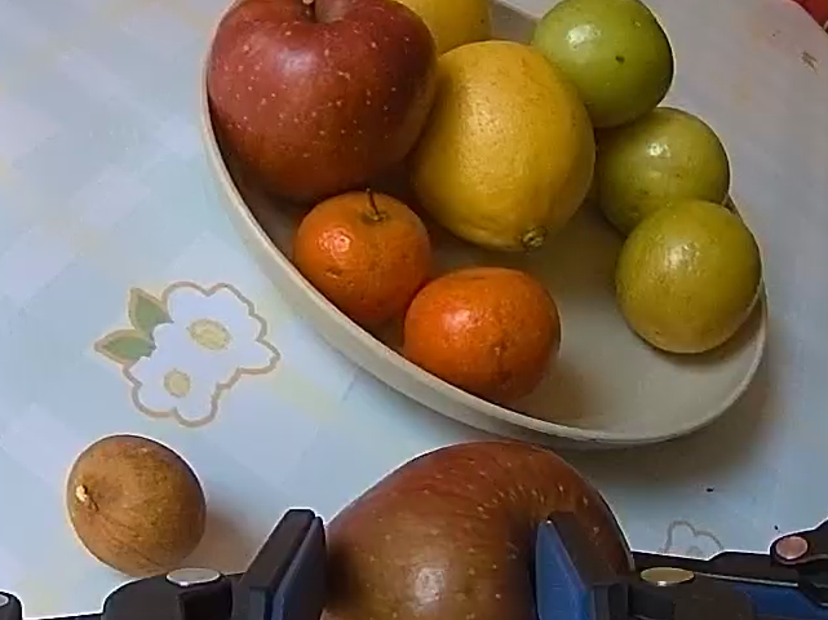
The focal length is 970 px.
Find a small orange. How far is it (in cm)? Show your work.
Position in the image: (483, 328)
Edge pixels: (416, 295), (553, 357)
Apparent span = sqrt((553 - 416)**2 + (357 - 295)**2) = 150 px
Real span ~ 3.7 cm
Depth = focal length * real span / apparent span = 970 * 3.7 / 150 = 23.9 cm
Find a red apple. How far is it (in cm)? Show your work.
Position in the image: (318, 72)
Edge pixels: (216, 30), (413, 141)
Apparent span = sqrt((413 - 216)**2 + (141 - 30)**2) = 226 px
Real span ~ 5.9 cm
Depth = focal length * real span / apparent span = 970 * 5.9 / 226 = 25.3 cm
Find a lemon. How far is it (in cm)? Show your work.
Position in the image: (505, 154)
Edge pixels: (477, 245), (536, 52)
Apparent span = sqrt((536 - 477)**2 + (245 - 52)**2) = 202 px
Real span ~ 5.8 cm
Depth = focal length * real span / apparent span = 970 * 5.8 / 202 = 27.9 cm
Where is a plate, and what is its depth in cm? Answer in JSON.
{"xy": [612, 393], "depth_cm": 28.4}
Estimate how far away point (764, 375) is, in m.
0.334
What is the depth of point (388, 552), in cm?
15.0
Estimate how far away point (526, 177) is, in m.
0.260
